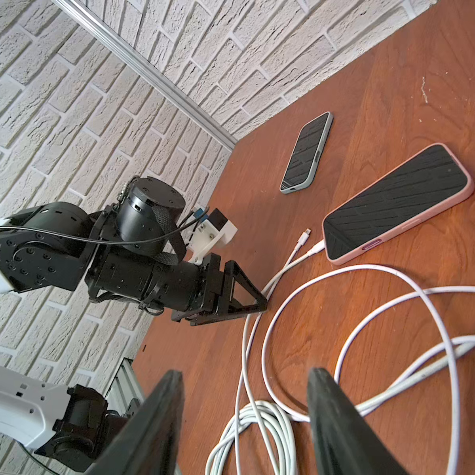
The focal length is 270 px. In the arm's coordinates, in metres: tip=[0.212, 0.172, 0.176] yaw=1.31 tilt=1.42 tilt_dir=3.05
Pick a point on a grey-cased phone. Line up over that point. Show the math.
Grey-cased phone: at (306, 154)
Spot straight below the gripper: (453, 470)
Gap right in the image ~ -0.012 m
Gap up in the image ~ 0.417 m
Image right, in the arm's axes = (cos(yaw), sin(yaw)) = (cos(1.31), sin(1.31)) = (0.258, 0.966)
Image up, in the arm's axes = (-sin(yaw), cos(yaw)) = (-0.966, 0.258)
Move = gap right * image right + gap up * image up = -0.012 * (0.258, 0.966) + 0.417 * (-0.966, 0.258) = (-0.406, 0.096) m
Target = tip + move = (0.212, 0.172) + (-0.406, 0.096) = (-0.194, 0.268) m
Distance to move = sqrt((-0.406)**2 + 0.096**2) = 0.417 m
Lined up already (within 0.02 m)? 0.417 >= 0.02, so no
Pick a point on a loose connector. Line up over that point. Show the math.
Loose connector: at (304, 236)
Spot straight below the gripper: (453, 470)
Gap right in the image ~ -0.059 m
Gap up in the image ~ 0.251 m
Image right, in the arm's axes = (cos(yaw), sin(yaw)) = (cos(1.31), sin(1.31)) = (0.258, 0.966)
Image up, in the arm's axes = (-sin(yaw), cos(yaw)) = (-0.966, 0.258)
Move = gap right * image right + gap up * image up = -0.059 * (0.258, 0.966) + 0.251 * (-0.966, 0.258) = (-0.258, 0.008) m
Target = tip + move = (0.212, 0.172) + (-0.258, 0.008) = (-0.046, 0.180) m
Distance to move = sqrt((-0.258)**2 + 0.008**2) = 0.258 m
Lined up already (within 0.02 m)? 0.258 >= 0.02, so no
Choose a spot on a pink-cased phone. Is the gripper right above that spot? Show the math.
Pink-cased phone: at (399, 201)
Spot straight below the gripper: (453, 470)
Gap right in the image ~ 0.063 m (as if seen from straight overhead; perspective puts the point's pixel left of the landing spot)
Gap up in the image ~ 0.200 m
Image right, in the arm's axes = (cos(yaw), sin(yaw)) = (cos(1.31), sin(1.31)) = (0.258, 0.966)
Image up, in the arm's axes = (-sin(yaw), cos(yaw)) = (-0.966, 0.258)
Move = gap right * image right + gap up * image up = 0.063 * (0.258, 0.966) + 0.200 * (-0.966, 0.258) = (-0.177, 0.112) m
Target = tip + move = (0.212, 0.172) + (-0.177, 0.112) = (0.035, 0.284) m
Distance to move = sqrt((-0.177)**2 + 0.112**2) = 0.209 m
Lined up (within 0.02 m)? 0.209 >= 0.02, so no
